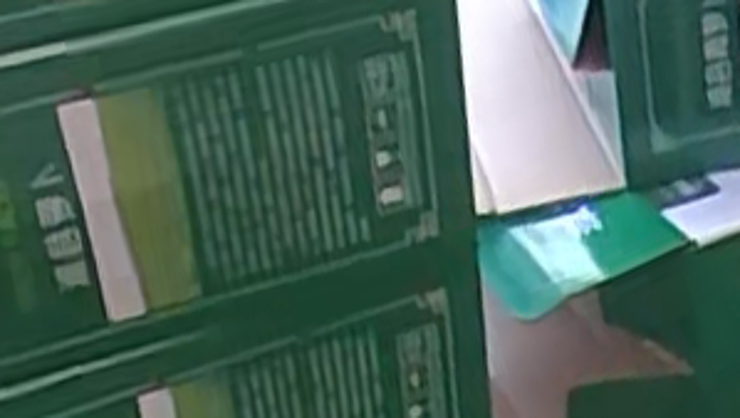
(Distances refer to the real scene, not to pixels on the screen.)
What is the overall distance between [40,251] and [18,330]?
38 millimetres

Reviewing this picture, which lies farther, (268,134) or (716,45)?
(716,45)

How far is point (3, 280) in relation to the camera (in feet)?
2.028

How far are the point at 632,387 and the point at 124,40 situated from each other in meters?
0.337

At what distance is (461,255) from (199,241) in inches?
4.86

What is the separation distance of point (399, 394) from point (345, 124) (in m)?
0.150

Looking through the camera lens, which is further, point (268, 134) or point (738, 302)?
point (738, 302)

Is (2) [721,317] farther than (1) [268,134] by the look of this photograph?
Yes

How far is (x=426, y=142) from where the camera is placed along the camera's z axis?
666 mm

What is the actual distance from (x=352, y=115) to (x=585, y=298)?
0.567 feet

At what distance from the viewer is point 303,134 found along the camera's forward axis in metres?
0.650

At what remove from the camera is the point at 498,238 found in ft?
2.630

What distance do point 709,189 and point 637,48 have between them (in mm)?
84

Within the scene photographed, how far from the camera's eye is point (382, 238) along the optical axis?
675 millimetres

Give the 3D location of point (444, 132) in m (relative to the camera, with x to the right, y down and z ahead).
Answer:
(0.032, -0.033, 0.659)

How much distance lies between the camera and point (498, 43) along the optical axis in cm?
105.4

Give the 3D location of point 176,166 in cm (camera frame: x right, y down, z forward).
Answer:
(-7.7, -1.7, 62.6)

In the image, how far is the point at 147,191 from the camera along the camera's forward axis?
2.052ft

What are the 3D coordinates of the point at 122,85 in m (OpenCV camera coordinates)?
(-0.095, -0.047, 0.602)

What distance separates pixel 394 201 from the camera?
673mm

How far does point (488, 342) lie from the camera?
770 mm
